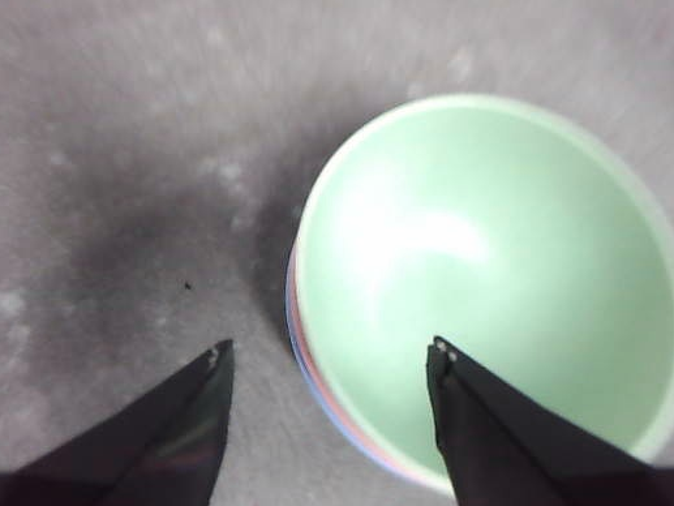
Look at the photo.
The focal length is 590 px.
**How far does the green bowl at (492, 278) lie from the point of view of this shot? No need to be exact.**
It's roughly 12 in from the lens.

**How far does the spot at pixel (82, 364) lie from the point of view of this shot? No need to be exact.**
It's roughly 11 in from the lens.

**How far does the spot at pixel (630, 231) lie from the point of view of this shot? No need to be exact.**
It's roughly 10 in from the lens.

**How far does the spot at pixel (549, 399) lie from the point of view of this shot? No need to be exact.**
It's roughly 10 in from the lens.

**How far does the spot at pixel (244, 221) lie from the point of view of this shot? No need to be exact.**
It's roughly 13 in from the lens.

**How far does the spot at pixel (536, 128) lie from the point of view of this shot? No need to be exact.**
It's roughly 10 in from the lens.

